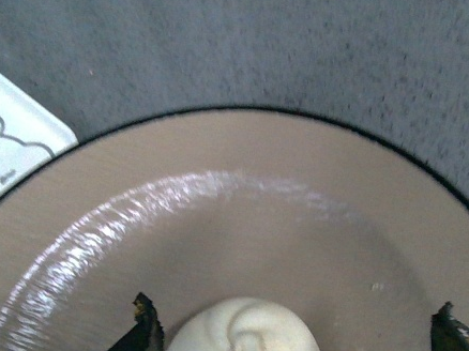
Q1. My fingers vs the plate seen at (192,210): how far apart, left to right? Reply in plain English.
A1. Close to 1.4 in left.

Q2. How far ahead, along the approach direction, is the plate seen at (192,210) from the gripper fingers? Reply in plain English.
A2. It's 3.7 in.

